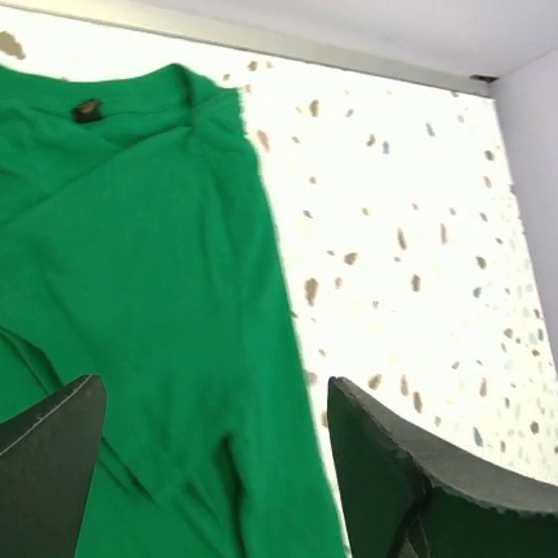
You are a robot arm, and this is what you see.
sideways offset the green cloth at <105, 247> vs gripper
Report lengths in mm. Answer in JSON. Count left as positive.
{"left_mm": 70}

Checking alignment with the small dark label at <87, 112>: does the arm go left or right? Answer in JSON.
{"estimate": "left"}

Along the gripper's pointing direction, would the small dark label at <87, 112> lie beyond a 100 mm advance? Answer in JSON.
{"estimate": true}

